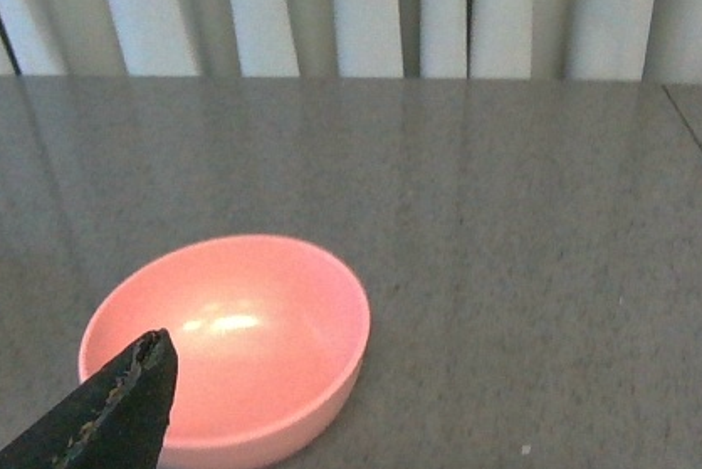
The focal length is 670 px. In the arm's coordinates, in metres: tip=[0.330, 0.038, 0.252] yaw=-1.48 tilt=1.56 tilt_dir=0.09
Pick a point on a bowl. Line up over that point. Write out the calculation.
Bowl: at (256, 338)
Going straight down, the gripper lands: below the picture
Offset right in the picture ≈ -0.083 m
Offset up in the picture ≈ 0.205 m
Picture right, in the arm's axes = (cos(yaw), sin(yaw)) = (cos(-1.48), sin(-1.48)) = (0.091, -0.996)
Picture up, in the arm's axes = (-sin(yaw), cos(yaw)) = (0.996, 0.091)
Move = offset right · picture right + offset up · picture up = -0.083 · (0.091, -0.996) + 0.205 · (0.996, 0.091) = (0.197, 0.101) m
Target = tip + move = (0.330, 0.038) + (0.197, 0.101) = (0.527, 0.139) m
Length of the move = √(0.197² + 0.101²) = 0.221 m
Lined up before moving (within 0.02 m)? 0.221 ≥ 0.02, so no
